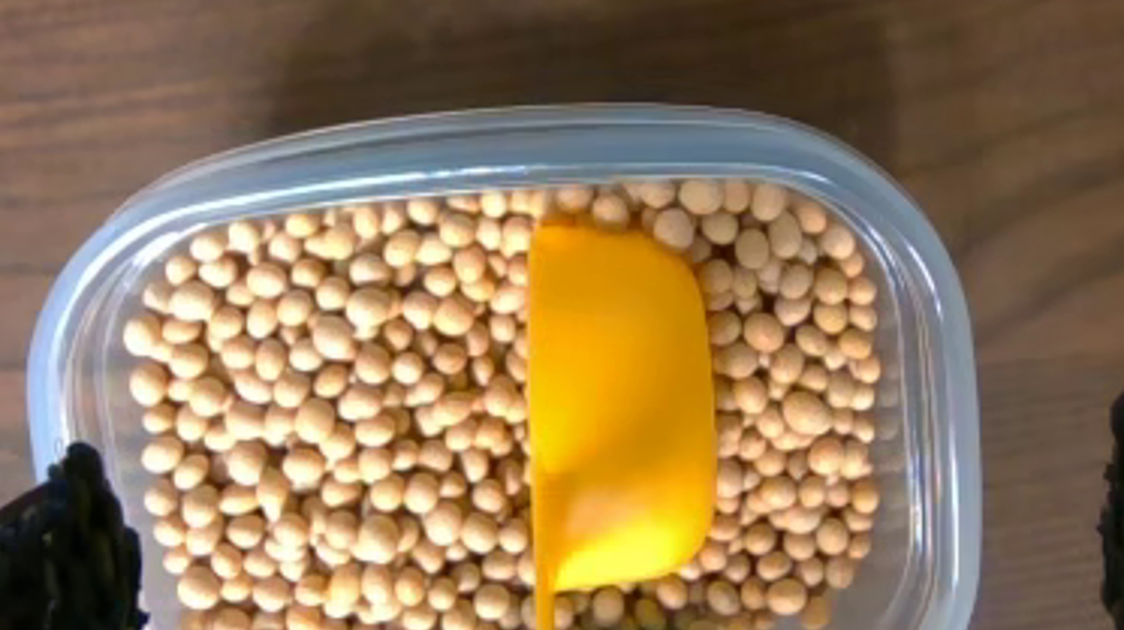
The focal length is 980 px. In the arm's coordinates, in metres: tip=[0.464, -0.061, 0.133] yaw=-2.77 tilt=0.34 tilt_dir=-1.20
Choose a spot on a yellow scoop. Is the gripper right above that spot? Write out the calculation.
Yellow scoop: at (619, 345)
Spot straight below the gripper: (588, 345)
Gap right in the picture ~ 0.005 m
Gap up in the picture ~ 0.000 m
Picture right, in the arm's axes = (cos(yaw), sin(yaw)) = (cos(-2.77), sin(-2.77)) = (-0.932, -0.363)
Picture up, in the arm's axes = (-sin(yaw), cos(yaw)) = (0.363, -0.932)
Move = gap right * picture right + gap up * picture up = 0.005 * (-0.932, -0.363) + 0.000 * (0.363, -0.932) = (-0.005, -0.002) m
Goal = tip + move = (0.464, -0.061) + (-0.005, -0.002) = (0.459, -0.063) m
Distance to move = sqrt((-0.005)**2 + (-0.002)**2) = 0.005 m
Lined up (within 0.02 m)? 0.005 < 0.02, so yes
